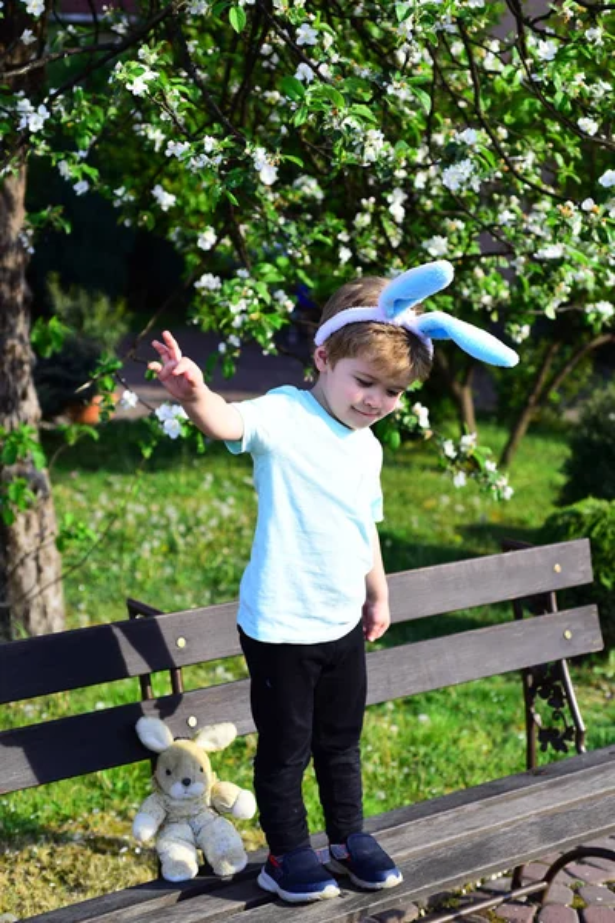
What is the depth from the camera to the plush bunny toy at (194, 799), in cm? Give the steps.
Edges: (163, 721), (164, 879)
Actual span across the line of sight ≈ 36.9 cm
Apparent span = √((164 - 163)² + (879 - 721)²) = 158 px
Focal length ≈ 1250 px
Depth = focal length × actual span / apparent span = 1250 × 36.9 / 158 = 291.9 cm
